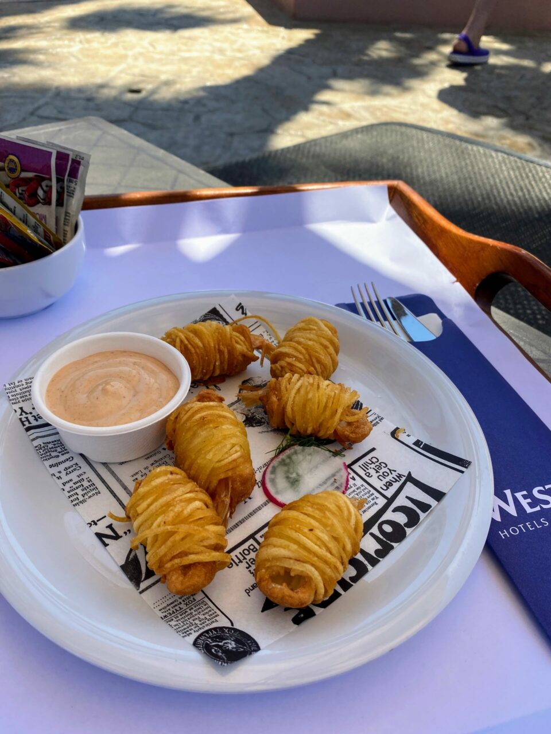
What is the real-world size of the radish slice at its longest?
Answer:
0.043 m
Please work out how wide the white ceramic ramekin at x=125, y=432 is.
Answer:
0.076 m
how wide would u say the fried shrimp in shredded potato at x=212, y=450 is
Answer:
0.037 m
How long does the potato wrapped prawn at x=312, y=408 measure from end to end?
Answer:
0.071 m
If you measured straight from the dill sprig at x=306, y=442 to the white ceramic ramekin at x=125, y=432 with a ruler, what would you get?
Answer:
0.094 m
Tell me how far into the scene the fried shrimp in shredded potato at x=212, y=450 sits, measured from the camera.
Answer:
0.430 m
